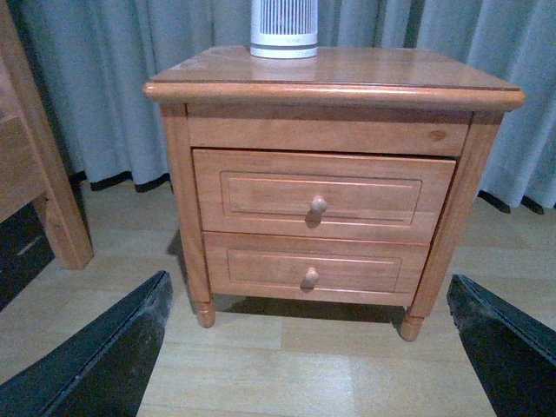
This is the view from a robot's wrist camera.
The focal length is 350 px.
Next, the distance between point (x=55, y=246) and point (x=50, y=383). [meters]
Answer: Around 0.873 meters.
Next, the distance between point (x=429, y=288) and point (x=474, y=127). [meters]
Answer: Around 0.271 meters.
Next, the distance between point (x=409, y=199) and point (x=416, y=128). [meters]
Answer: Around 0.104 meters.
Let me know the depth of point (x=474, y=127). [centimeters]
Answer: About 42.1 centimeters.
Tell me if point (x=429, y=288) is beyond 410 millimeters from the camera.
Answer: Yes
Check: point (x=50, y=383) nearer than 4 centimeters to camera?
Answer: No
